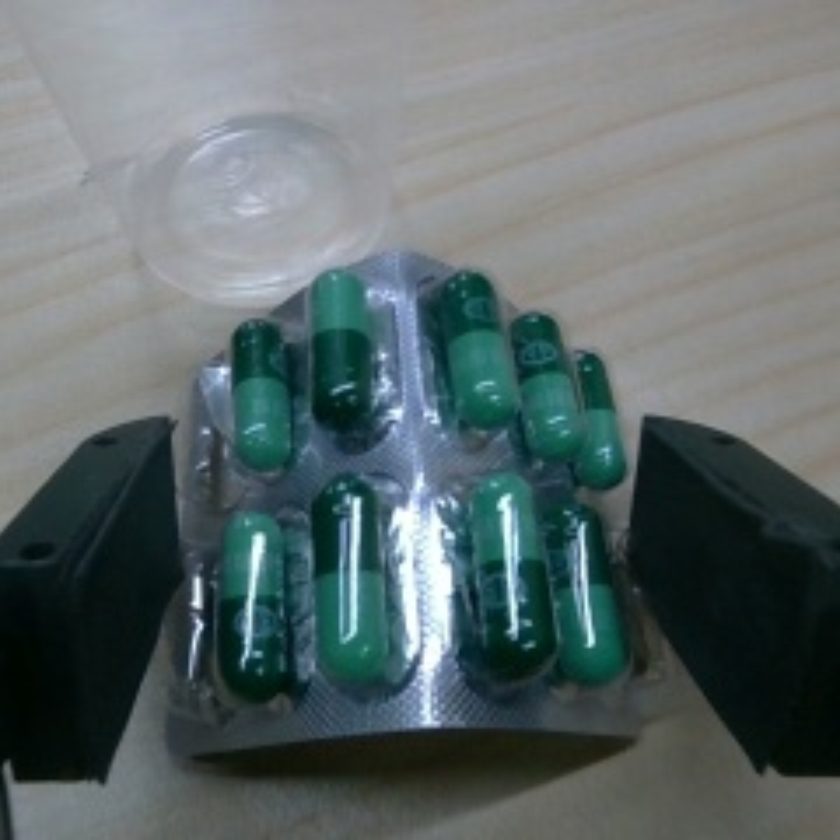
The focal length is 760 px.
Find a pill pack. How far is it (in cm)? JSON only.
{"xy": [407, 600], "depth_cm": 8.1}
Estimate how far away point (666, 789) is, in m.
0.095
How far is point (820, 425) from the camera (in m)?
0.117
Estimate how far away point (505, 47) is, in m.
0.161
